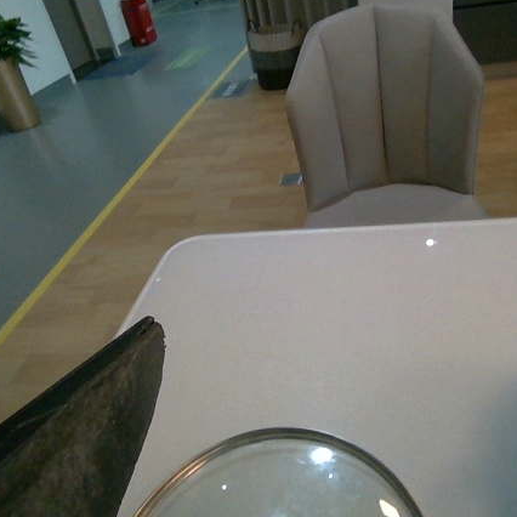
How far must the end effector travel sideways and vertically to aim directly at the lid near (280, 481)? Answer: Left: 3.6 cm and down: 29.7 cm.
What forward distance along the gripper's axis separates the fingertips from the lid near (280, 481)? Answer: 15.9 cm.
